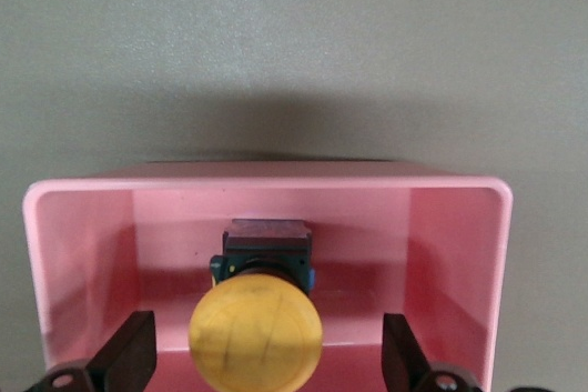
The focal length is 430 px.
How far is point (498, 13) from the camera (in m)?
0.192
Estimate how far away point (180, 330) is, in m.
0.207
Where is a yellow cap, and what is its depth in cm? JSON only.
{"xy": [255, 335], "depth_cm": 11.9}
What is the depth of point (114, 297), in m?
0.171
